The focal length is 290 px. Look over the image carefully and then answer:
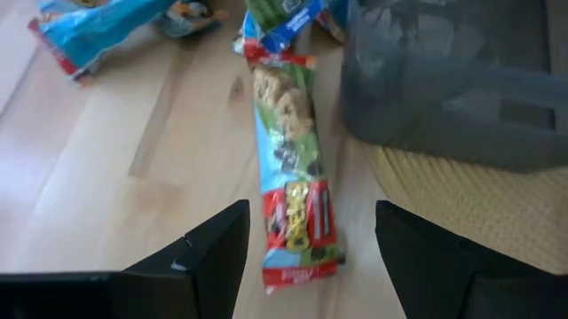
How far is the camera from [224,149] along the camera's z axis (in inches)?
6.52

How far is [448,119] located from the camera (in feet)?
0.39

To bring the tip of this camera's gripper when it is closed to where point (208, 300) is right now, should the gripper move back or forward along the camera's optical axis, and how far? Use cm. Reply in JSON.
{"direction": "back", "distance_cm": 4.3}

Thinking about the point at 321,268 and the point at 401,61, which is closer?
the point at 401,61

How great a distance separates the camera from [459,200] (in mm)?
151

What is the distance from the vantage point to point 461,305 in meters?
0.06

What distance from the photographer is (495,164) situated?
15.4 centimetres

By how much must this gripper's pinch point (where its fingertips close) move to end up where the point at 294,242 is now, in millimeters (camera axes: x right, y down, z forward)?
(-7, 17, 19)

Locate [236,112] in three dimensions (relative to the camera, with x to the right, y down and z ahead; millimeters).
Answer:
(-30, -30, 173)

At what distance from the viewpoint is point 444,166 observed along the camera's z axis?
0.16 meters

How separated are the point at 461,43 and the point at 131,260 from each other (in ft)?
0.76

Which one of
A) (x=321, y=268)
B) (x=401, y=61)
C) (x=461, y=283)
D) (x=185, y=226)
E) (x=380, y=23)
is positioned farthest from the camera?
(x=380, y=23)

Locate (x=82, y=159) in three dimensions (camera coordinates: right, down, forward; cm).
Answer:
(-11.9, -0.2, 16.6)

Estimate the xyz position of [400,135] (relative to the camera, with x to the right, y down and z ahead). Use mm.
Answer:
(58, -14, 145)

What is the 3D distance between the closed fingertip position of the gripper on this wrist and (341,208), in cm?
4.7

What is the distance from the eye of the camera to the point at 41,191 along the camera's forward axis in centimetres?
16.0

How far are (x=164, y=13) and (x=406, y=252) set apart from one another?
183 mm

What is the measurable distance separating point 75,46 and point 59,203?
8.9 centimetres

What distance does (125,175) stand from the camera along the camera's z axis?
16.2 cm

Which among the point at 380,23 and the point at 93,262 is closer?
the point at 93,262

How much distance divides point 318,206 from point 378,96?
55mm

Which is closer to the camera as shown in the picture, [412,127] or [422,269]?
[422,269]

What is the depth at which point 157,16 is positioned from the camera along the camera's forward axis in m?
0.17

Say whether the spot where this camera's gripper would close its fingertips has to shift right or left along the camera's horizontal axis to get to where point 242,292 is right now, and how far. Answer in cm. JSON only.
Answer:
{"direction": "left", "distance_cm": 3.2}

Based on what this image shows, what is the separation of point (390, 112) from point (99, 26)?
16.5cm

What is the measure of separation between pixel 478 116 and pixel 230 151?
0.12 metres

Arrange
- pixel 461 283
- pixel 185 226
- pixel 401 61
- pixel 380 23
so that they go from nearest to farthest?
1. pixel 461 283
2. pixel 401 61
3. pixel 185 226
4. pixel 380 23
